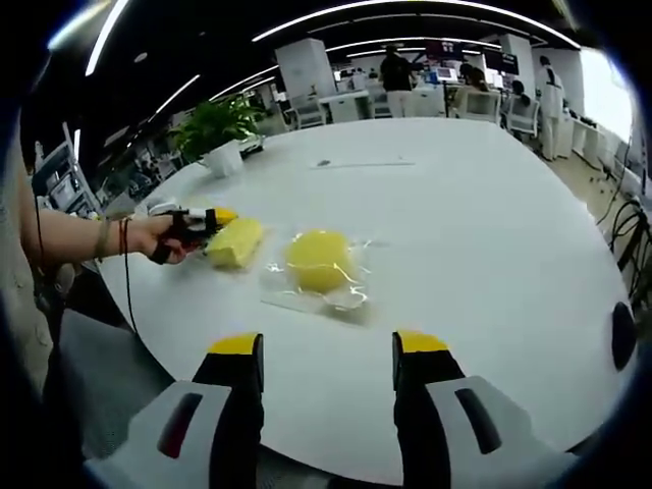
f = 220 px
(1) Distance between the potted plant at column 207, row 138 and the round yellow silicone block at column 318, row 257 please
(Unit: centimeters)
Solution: 69.9 cm.
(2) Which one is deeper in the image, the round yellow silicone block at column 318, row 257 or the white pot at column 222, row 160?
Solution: The white pot.
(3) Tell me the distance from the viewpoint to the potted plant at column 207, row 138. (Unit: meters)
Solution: 0.636 m.
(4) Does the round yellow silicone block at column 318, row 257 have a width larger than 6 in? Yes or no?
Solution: No.
